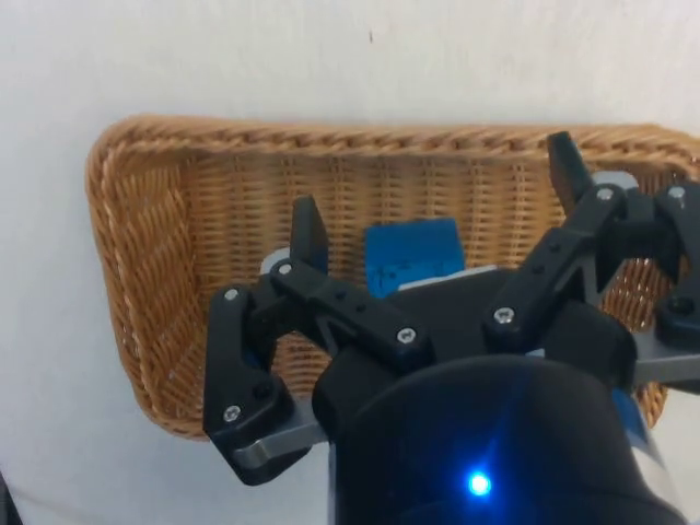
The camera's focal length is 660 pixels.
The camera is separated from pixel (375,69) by 35 cm.
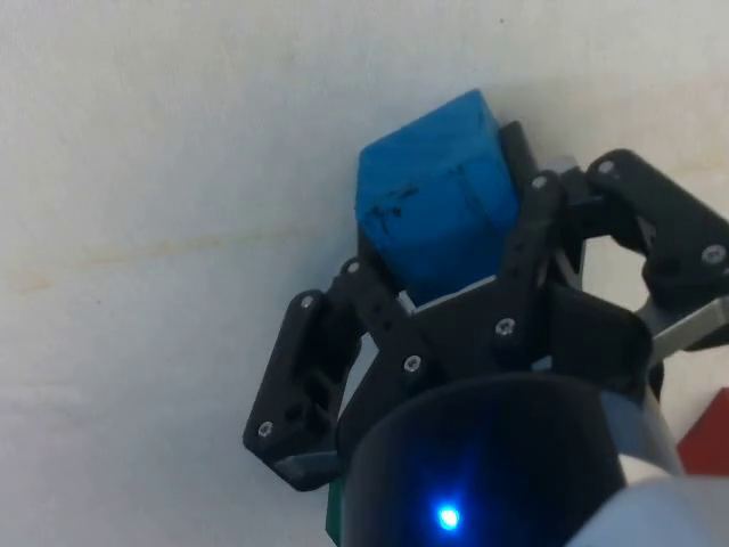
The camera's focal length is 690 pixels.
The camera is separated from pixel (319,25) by 24 cm.
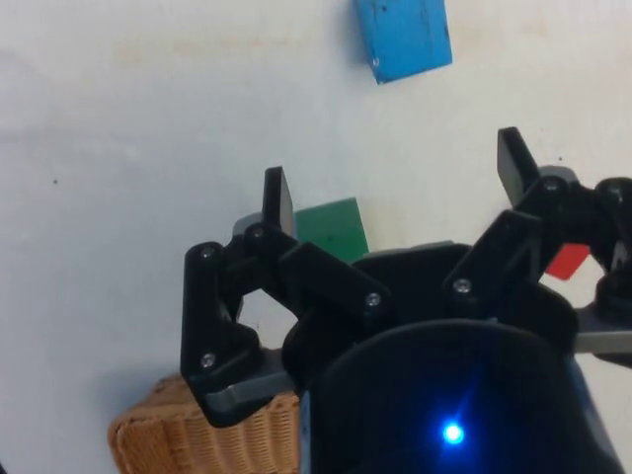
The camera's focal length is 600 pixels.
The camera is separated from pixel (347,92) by 44 cm.
